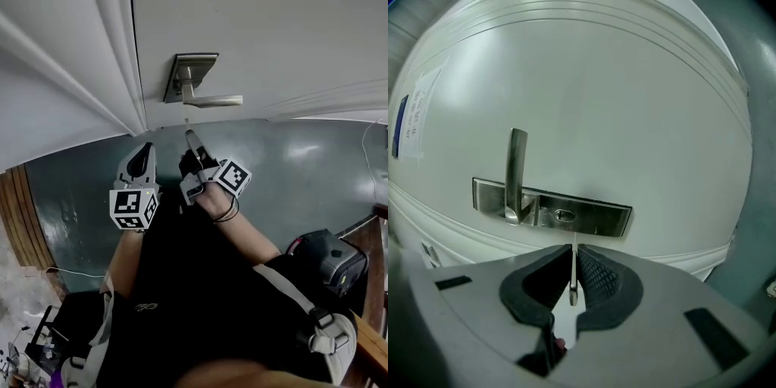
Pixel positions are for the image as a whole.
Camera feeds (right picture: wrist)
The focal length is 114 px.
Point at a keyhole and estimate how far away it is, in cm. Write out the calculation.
Location: (563, 216)
Edge pixels: (553, 214), (574, 217)
Span in pixels = √((574 − 553)² + (217 − 214)²) = 21 px
Real span ≈ 3.8 cm
Distance from the camera = focal length × real span / span in pixels = 114 × 3.8 / 21 = 20.6 cm
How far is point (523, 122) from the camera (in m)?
0.17
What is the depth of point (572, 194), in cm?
20.6
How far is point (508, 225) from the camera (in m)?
0.22
